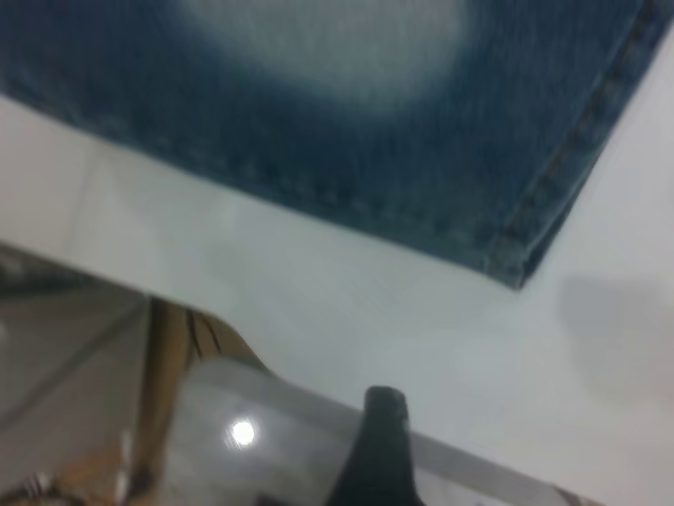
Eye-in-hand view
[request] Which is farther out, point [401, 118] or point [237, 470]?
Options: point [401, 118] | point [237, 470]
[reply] point [237, 470]
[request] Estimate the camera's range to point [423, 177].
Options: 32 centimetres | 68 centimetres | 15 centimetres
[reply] 32 centimetres
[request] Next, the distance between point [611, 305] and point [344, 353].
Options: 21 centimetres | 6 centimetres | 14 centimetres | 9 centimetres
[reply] 14 centimetres
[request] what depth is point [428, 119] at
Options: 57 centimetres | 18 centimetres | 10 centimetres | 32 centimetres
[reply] 32 centimetres
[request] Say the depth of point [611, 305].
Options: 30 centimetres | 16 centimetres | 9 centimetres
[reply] 30 centimetres
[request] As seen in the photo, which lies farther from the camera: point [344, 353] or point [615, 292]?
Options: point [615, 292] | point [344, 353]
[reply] point [344, 353]
